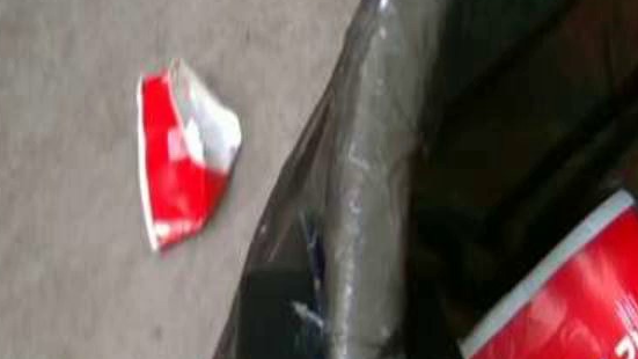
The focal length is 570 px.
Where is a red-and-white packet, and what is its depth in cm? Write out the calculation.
Location: (191, 134)
Opposite edges: (138, 155), (236, 153)
Size in pixels = sqrt((236 - 138)^2 + (155 - 153)^2) = 98 px
True size: about 10.1 cm
Distance = focal length * true size / size in pixels = 570 * 10.1 / 98 = 58.7 cm
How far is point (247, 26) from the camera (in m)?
0.64
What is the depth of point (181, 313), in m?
0.53
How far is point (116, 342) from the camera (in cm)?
53.3
